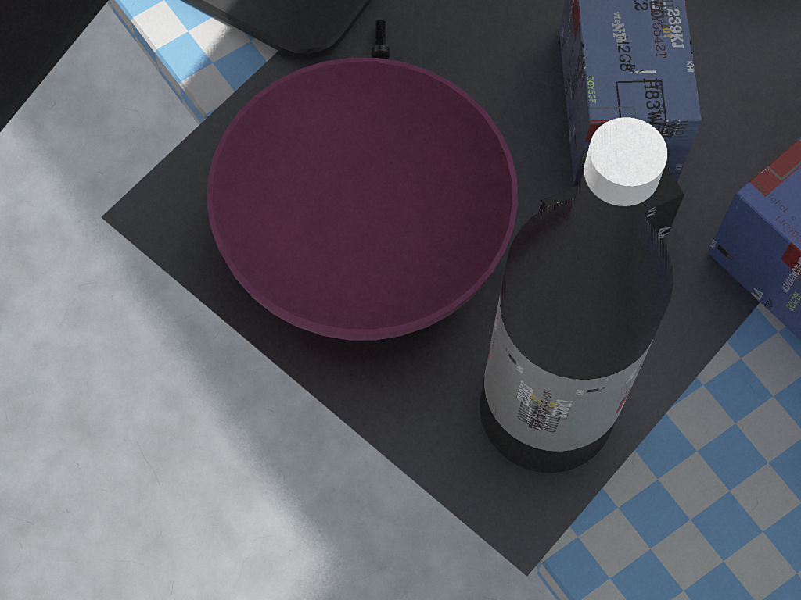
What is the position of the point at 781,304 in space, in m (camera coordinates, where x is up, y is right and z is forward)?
(-0.002, 0.216, 0.880)

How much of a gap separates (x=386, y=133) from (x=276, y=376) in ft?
2.44

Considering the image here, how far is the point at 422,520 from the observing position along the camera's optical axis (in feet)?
5.15

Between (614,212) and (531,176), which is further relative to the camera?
(531,176)

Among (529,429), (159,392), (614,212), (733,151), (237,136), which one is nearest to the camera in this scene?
(614,212)

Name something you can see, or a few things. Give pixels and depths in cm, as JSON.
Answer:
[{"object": "bolt", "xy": [380, 41], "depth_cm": 95.5}, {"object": "box", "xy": [629, 73], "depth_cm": 87.2}]

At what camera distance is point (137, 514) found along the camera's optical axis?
5.145 ft

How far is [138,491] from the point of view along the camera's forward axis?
157.7cm

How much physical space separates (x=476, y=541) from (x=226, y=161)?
781 millimetres

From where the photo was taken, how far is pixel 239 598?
5.041ft

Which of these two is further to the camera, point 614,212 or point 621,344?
point 621,344

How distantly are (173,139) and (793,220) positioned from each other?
1027 millimetres

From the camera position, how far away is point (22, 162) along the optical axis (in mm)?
1724

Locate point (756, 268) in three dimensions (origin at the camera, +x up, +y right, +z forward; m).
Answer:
(0.018, 0.201, 0.876)

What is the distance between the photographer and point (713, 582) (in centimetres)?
83.6

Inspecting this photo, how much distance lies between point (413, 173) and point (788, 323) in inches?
9.25

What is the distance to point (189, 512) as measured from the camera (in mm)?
1570

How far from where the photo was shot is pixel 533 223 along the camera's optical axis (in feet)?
2.28
